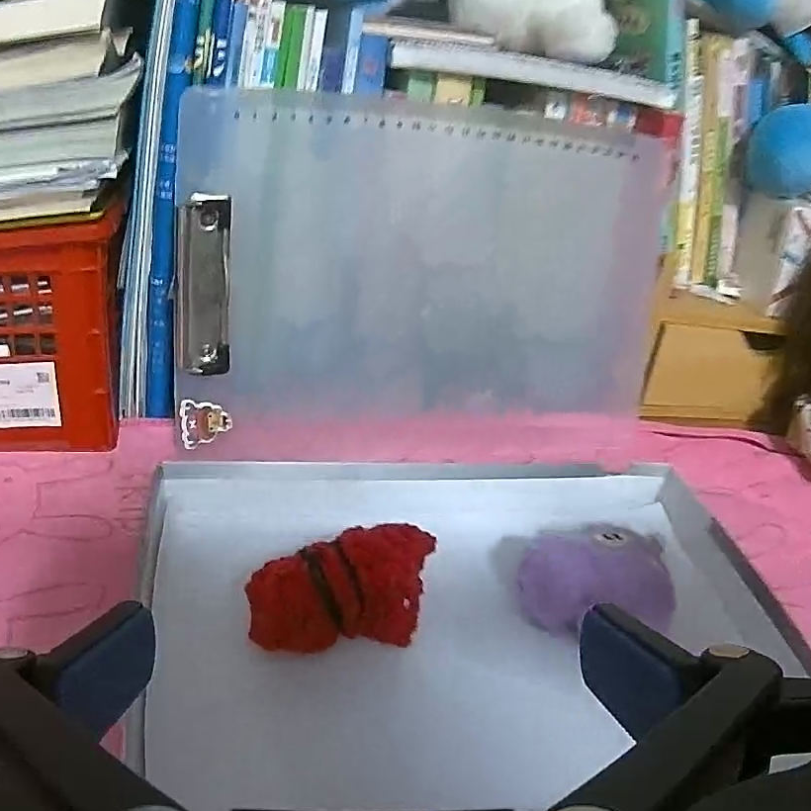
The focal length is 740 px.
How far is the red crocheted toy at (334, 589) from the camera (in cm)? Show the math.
Real size ≈ 7.6 cm
Edges: (247, 596), (422, 583)
Size in the image = √((422 − 247)² + (596 − 583)²) = 175 px
Depth = focal length × real size / size in the image = 740 × 7.6 / 175 = 32.1 cm
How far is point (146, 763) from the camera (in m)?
0.248
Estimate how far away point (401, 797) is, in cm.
25.8
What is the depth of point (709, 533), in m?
0.383
